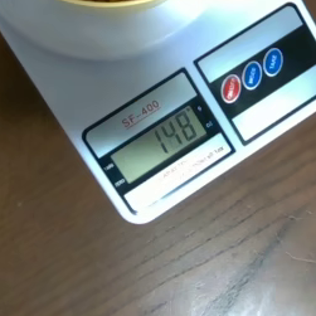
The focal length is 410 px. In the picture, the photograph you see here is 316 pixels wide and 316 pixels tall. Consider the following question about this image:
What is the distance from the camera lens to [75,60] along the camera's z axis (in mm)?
218

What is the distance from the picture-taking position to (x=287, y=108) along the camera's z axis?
22.9 cm

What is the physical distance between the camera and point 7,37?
0.217m

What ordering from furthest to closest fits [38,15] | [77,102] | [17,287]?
[17,287]
[77,102]
[38,15]

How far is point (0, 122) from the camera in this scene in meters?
0.240

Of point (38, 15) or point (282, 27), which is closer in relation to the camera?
point (38, 15)

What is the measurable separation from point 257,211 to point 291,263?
0.123 ft

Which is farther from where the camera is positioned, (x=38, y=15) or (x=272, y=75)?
(x=272, y=75)

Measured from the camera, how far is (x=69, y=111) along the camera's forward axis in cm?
21.9

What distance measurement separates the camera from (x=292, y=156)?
0.803 feet

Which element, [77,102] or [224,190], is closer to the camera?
[77,102]

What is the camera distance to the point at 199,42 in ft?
0.726

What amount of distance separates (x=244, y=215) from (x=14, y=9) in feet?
0.550

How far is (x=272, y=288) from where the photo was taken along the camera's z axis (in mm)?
244

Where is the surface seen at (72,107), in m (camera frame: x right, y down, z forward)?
(-0.045, -0.027, 0.219)

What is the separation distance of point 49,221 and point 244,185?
0.382ft

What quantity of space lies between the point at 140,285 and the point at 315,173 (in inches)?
4.90

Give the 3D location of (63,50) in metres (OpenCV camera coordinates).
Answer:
(-0.048, -0.055, 0.209)

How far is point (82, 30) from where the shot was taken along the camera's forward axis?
0.649 feet

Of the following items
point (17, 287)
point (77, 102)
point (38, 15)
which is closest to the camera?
point (38, 15)

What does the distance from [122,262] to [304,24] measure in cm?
17.2

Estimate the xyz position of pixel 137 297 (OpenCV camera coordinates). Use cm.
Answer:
(-1.1, 8.1, 24.2)

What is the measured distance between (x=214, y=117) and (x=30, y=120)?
106 mm
